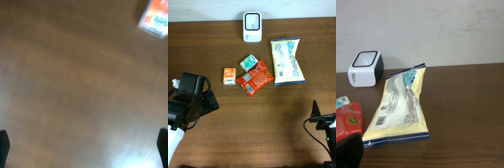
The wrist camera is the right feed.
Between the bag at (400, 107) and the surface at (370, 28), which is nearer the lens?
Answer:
The bag at (400, 107) is closest.
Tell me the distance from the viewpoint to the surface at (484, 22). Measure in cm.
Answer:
53.6cm, roughly.
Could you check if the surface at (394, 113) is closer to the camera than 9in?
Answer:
nope
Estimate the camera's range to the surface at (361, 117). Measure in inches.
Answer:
Around 14.8in.
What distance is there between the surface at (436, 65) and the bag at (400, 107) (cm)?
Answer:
The distance is about 32.1cm.
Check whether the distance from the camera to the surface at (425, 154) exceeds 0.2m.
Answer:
yep
